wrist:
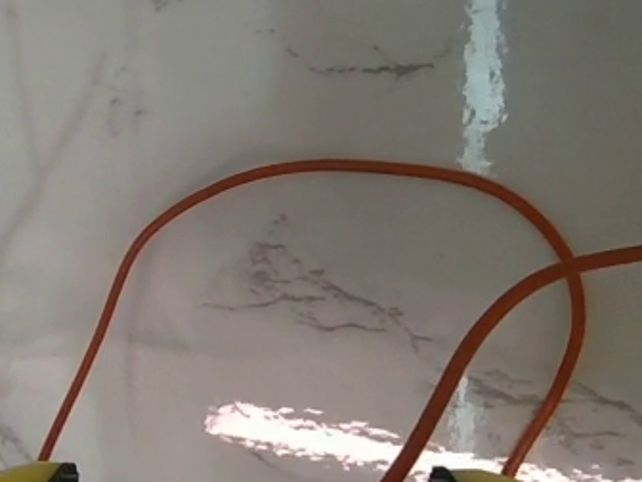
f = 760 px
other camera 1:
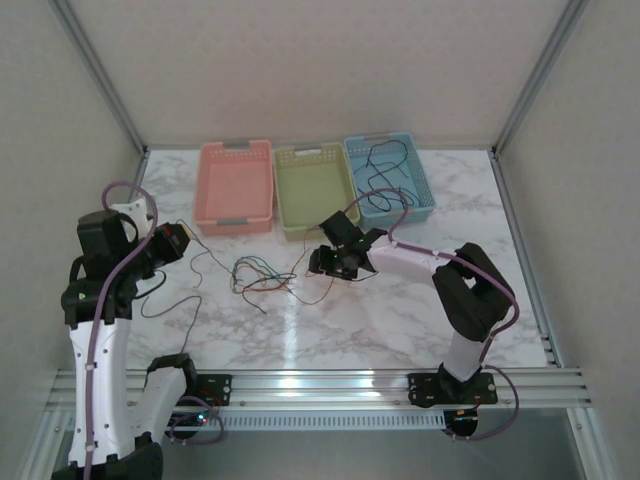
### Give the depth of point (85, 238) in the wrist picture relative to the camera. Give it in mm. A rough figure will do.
139 millimeters

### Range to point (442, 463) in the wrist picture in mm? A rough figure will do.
125 millimeters

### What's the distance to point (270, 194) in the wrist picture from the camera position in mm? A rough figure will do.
124 millimeters

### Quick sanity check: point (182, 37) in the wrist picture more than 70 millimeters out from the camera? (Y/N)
Y

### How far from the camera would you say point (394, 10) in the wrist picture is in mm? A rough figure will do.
111 millimeters

